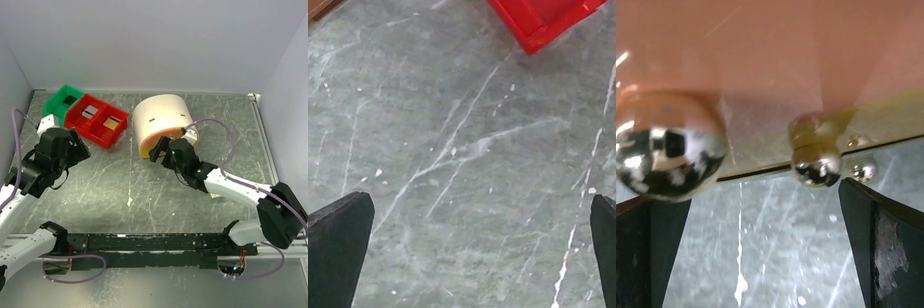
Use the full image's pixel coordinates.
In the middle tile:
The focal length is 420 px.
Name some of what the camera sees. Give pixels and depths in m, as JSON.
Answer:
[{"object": "grey marbled table", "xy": [422, 140], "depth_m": 0.375}, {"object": "red bin", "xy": [514, 6], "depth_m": 0.358}]

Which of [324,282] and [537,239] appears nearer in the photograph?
[324,282]

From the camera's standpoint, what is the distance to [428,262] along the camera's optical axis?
37.2cm

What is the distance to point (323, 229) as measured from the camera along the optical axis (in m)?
0.114

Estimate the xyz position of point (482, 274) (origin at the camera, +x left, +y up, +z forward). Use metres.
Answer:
(-0.019, -0.109, 0.382)

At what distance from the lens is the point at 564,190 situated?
0.405 meters

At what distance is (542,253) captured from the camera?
0.397 metres

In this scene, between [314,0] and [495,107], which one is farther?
[495,107]

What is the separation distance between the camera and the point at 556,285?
1.306ft

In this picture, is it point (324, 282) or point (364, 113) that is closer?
point (324, 282)

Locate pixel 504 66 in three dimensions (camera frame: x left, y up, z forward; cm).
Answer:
(-4.0, 8.2, 39.5)

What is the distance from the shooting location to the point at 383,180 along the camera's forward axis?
1.199 ft

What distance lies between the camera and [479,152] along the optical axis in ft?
1.267

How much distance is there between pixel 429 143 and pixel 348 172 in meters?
0.072

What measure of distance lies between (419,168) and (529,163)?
4.04 inches

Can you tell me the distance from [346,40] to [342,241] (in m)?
0.273

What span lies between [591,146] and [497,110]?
10.4cm

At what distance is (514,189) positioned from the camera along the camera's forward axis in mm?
393
